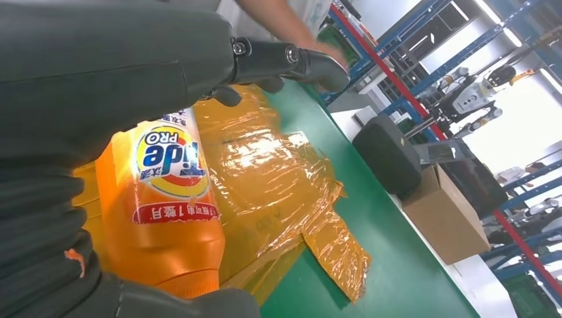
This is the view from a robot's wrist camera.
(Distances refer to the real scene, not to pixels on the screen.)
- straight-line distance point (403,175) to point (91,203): 748 mm
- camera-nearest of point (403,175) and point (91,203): point (91,203)
